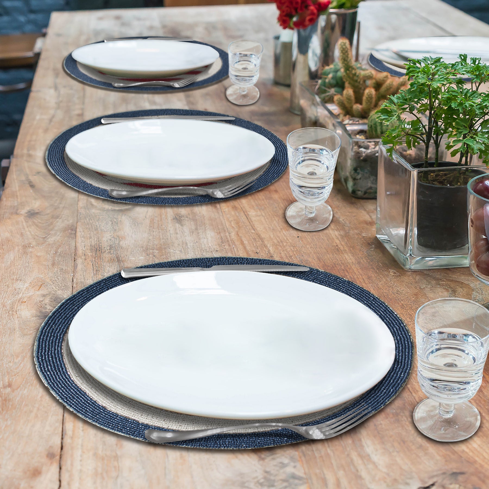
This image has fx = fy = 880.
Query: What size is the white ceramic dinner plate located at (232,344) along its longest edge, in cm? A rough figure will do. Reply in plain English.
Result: The overall length of the white ceramic dinner plate located at (232,344) works out to 32 centimetres.
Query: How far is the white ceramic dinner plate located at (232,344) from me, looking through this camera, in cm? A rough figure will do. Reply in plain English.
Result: In camera coordinates, the white ceramic dinner plate located at (232,344) has a depth of 88 centimetres.
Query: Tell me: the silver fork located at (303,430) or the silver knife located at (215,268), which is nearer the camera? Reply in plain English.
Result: Of the silver knife located at (215,268) and the silver fork located at (303,430), the one nearer the lens is the silver fork.
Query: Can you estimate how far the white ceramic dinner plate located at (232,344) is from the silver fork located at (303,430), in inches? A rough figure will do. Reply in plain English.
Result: As the crow flies, the silver fork located at (303,430) to the white ceramic dinner plate located at (232,344) is 5 inches.
